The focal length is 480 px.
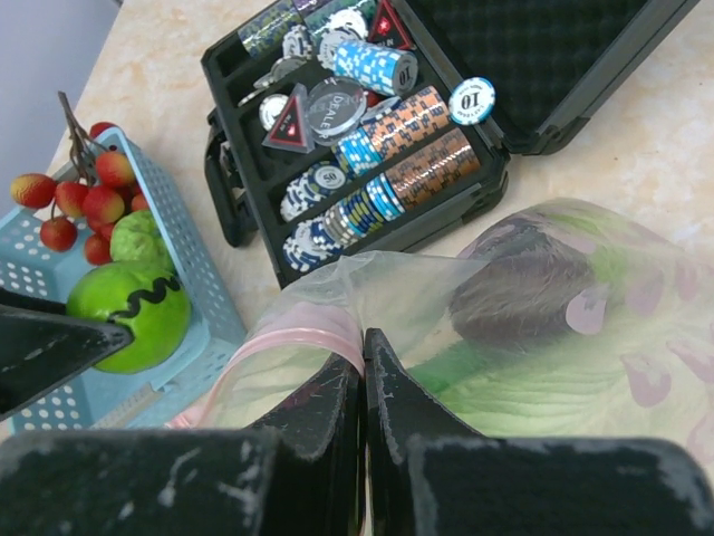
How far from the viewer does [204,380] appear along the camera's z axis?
431 mm

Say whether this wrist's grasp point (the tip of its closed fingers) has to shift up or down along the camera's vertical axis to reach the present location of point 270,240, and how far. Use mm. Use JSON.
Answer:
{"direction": "up", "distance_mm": 46}

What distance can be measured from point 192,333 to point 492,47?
1.123ft

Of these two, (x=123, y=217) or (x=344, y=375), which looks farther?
(x=123, y=217)

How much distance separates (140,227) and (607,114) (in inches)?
17.33

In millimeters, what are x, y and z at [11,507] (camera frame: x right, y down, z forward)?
(-22, 15, 31)

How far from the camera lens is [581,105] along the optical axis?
0.331 meters

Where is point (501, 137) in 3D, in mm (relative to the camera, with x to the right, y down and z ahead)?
(113, -101, 371)

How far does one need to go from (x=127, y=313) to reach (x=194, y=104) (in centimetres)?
38.0

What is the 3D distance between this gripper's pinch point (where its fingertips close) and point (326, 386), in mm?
53

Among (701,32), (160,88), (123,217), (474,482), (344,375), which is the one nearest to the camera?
(474,482)

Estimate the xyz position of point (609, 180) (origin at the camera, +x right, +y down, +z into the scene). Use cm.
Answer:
(20.6, -7.1, 38.4)

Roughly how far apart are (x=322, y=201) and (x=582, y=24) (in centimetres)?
23.6

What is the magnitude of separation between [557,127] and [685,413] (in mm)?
207

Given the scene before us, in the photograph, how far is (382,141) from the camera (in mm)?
401

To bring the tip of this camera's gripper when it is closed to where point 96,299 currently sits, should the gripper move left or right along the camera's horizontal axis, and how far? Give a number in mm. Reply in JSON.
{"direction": "left", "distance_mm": 171}

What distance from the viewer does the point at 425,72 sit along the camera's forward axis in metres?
0.424

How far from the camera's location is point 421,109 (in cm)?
39.4

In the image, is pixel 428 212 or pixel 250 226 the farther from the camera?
pixel 250 226

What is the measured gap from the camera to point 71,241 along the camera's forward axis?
557mm

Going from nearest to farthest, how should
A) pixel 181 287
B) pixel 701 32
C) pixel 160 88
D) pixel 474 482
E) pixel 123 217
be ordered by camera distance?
pixel 474 482
pixel 181 287
pixel 701 32
pixel 123 217
pixel 160 88

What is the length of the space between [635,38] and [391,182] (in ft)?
0.616

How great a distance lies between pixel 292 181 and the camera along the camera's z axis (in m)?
0.445

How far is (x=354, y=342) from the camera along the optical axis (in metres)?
0.127

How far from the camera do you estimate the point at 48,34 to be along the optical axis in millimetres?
732

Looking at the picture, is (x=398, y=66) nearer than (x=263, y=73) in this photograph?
Yes

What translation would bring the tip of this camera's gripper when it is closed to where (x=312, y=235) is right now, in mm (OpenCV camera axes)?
(-38, -49, 254)
